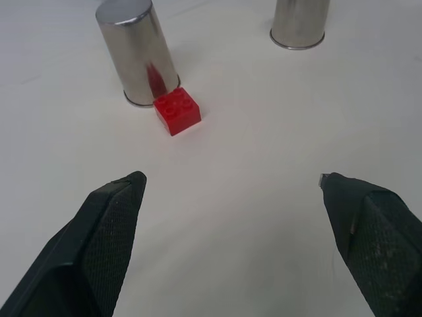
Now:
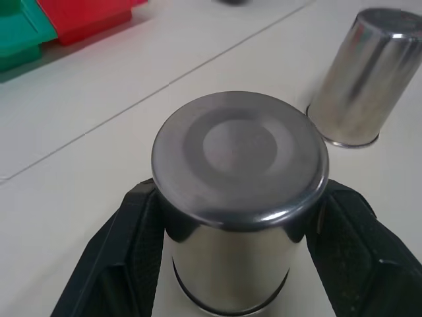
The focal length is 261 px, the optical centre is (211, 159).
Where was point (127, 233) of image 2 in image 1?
on the gripper
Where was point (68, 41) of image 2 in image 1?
out of view
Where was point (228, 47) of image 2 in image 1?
out of view
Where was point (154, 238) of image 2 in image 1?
on the gripper
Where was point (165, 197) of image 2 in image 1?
on the gripper
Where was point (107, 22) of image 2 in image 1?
out of view
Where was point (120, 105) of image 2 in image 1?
out of view
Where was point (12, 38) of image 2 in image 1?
out of view
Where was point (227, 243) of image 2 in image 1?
on the gripper
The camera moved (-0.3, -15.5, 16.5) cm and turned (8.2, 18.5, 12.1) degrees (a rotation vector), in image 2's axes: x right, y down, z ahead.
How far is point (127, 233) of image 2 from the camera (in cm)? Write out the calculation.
Match in image 1: it moves with the camera, so can't triangulate
Depth by eye: about 6.4 cm
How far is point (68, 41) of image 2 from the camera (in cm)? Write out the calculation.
Match in image 1: out of view, so can't triangulate
Depth by eye: about 28.2 cm
